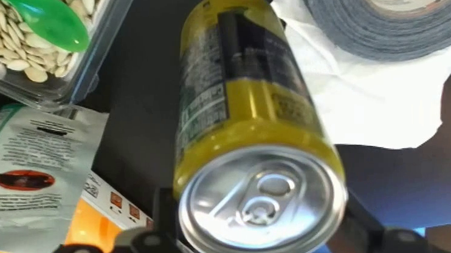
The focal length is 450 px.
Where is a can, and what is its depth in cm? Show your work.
Pixel: (259, 192)
Endpoints: (176, 143), (316, 115)
Apparent size = √((316 - 176)² + (143 - 115)²) = 143 px
Physical size ≈ 4.6 cm
Distance from the camera = focal length · physical size / apparent size = 450 · 4.6 / 143 = 14.5 cm
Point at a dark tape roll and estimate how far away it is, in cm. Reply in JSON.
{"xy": [381, 35], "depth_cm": 34.7}
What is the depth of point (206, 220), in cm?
14.1
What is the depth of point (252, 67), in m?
0.158
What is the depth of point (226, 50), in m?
0.172
